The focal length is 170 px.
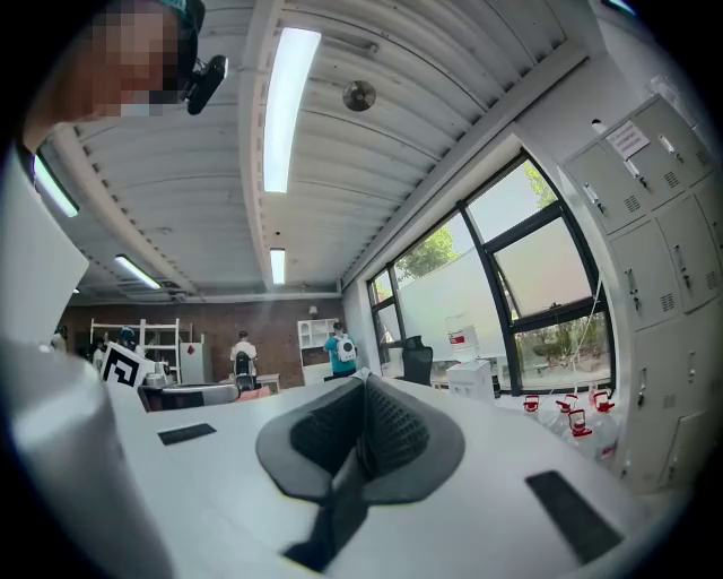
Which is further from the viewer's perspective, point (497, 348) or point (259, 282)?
point (259, 282)

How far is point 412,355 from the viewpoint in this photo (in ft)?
7.285

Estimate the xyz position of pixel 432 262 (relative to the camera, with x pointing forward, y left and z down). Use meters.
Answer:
(2.628, -1.109, -0.461)

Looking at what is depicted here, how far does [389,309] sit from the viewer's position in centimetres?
380.3

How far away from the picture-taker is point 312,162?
1566 millimetres

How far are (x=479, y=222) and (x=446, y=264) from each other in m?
0.738

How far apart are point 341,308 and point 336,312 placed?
23.2 cm

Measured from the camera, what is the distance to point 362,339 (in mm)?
4213

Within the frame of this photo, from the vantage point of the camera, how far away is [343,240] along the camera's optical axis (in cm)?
314.7

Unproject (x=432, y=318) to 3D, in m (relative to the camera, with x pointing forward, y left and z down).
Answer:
(2.640, -1.112, 0.434)

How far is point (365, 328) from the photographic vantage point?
13.596 ft

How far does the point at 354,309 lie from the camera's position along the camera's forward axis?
14.972 ft

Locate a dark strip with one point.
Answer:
[333, 510]

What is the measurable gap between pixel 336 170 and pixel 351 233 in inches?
51.80

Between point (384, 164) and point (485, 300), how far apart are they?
2.031 metres

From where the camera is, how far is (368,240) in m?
3.289

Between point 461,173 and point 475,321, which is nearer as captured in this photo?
point 461,173

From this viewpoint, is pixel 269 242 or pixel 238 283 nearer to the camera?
pixel 269 242
